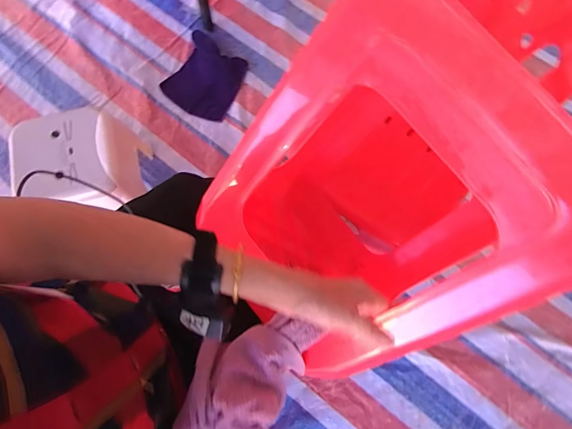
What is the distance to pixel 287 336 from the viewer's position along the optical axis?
392mm

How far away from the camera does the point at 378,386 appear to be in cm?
96.4

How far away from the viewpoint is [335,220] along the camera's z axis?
27.87 inches

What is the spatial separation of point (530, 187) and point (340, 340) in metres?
0.240

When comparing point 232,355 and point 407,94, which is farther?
point 232,355

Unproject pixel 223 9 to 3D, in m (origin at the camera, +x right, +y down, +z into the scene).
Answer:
(-0.223, -0.737, 1.317)

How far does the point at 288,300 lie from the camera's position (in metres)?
0.340

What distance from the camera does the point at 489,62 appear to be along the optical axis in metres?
0.279

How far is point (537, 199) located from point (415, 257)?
14.54 inches

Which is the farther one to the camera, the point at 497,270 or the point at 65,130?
the point at 65,130

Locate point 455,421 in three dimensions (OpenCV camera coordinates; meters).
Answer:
(0.429, 0.525, 0.928)

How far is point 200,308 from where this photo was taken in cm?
35.1

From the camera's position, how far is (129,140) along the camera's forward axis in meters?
1.007

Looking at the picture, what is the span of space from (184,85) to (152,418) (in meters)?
1.089

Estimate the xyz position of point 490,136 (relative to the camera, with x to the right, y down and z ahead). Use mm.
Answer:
(164, -63, 294)

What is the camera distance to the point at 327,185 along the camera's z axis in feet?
2.260

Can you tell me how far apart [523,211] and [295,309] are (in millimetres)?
210

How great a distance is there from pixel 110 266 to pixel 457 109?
0.316m

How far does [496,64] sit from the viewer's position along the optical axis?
276 mm

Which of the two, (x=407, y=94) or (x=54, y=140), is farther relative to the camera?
(x=54, y=140)

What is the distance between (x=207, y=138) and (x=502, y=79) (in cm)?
99.4

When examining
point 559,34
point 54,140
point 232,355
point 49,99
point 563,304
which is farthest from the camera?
point 49,99

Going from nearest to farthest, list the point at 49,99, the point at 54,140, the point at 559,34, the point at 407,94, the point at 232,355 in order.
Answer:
the point at 407,94 → the point at 232,355 → the point at 559,34 → the point at 54,140 → the point at 49,99
